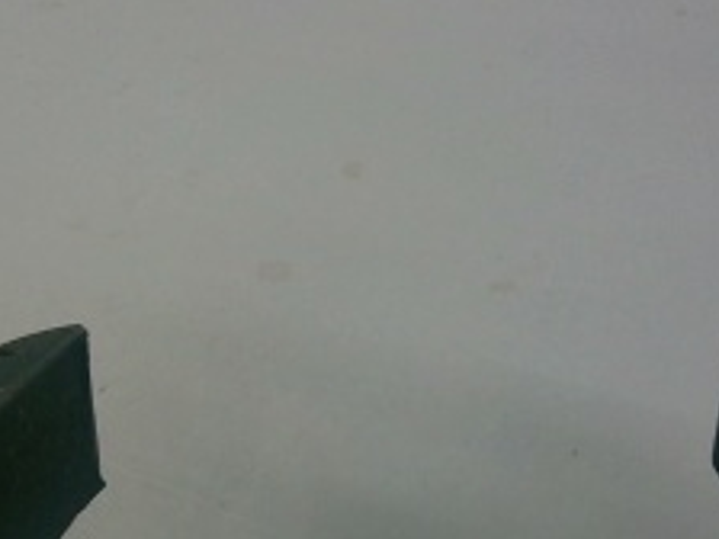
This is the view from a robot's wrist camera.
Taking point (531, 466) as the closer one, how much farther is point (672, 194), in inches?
around 1.9 inches
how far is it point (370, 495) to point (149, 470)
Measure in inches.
around 1.8 inches
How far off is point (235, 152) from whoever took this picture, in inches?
around 8.2 inches
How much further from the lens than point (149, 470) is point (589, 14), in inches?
around 4.1 inches
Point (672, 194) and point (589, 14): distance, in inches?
around 3.5 inches
